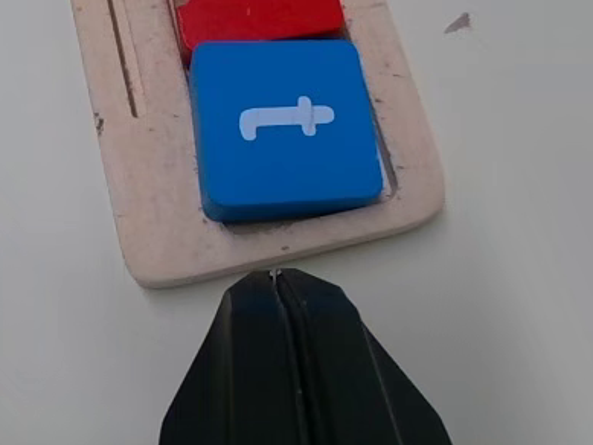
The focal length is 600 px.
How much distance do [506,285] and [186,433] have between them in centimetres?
7.4

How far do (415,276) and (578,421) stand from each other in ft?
0.126

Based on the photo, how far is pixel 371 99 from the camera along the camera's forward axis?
11.7 cm

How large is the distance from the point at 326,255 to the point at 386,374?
1.62 inches

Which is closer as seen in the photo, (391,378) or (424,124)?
(391,378)

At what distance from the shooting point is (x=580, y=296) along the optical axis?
120mm

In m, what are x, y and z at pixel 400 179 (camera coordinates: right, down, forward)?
(0.019, -0.008, 0.114)

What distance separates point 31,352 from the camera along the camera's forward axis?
10.2cm

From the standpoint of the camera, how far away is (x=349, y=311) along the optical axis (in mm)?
80

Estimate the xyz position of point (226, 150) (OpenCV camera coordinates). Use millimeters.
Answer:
(-12, -12, 102)

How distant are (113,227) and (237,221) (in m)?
0.024

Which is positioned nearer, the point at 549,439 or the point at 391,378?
the point at 391,378

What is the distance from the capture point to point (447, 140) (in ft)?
0.405

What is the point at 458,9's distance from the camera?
0.132 meters

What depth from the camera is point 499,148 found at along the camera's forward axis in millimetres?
125

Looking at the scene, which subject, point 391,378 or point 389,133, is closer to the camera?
point 391,378

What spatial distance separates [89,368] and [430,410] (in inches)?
2.39

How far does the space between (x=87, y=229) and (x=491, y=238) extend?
3.03 inches

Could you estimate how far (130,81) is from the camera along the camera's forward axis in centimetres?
11.0

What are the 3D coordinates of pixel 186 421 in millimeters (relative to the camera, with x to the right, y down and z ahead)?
(-13, 23, 68)

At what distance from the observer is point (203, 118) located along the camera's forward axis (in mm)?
103
